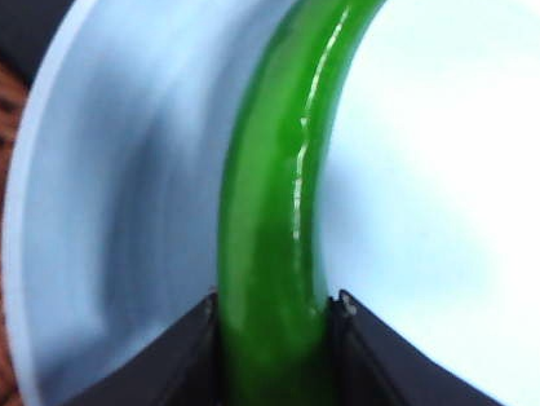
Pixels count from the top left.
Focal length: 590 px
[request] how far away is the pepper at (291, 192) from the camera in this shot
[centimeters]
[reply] The pepper at (291, 192) lies at roughly 10.5 cm from the camera.
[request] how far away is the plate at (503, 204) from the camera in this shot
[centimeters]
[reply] The plate at (503, 204) lies at roughly 18.5 cm from the camera.
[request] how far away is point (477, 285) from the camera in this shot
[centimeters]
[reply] Point (477, 285) lies at roughly 18.5 cm from the camera.
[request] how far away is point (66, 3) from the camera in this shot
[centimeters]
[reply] Point (66, 3) lies at roughly 22.5 cm from the camera.
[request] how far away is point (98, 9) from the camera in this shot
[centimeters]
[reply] Point (98, 9) lies at roughly 12.6 cm from the camera.
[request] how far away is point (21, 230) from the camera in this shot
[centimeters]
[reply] Point (21, 230) lies at roughly 12.2 cm from the camera.
